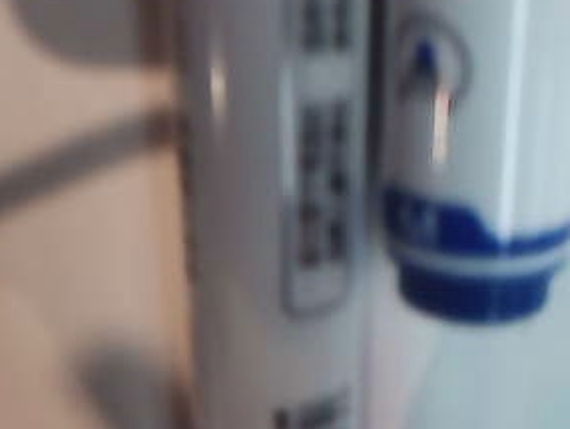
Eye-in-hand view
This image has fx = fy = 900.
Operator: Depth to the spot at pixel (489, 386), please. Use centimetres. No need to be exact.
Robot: About 9 cm
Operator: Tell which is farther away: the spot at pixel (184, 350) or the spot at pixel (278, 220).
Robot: The spot at pixel (184, 350)
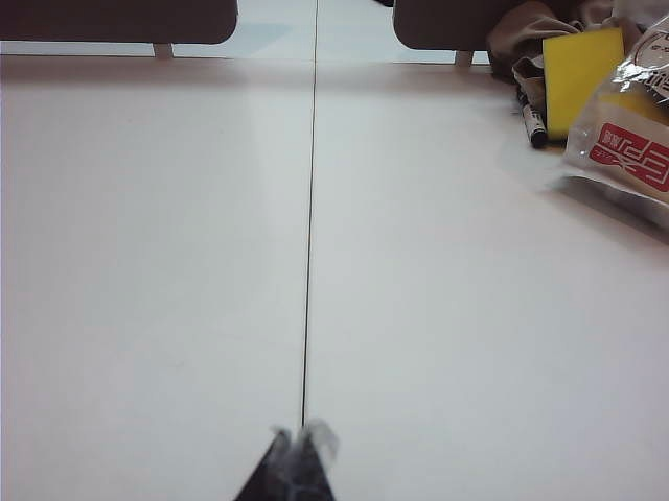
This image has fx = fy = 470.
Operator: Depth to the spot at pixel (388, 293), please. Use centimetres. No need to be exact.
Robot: About 29 cm
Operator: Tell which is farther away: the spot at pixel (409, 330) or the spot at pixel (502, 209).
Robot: The spot at pixel (502, 209)
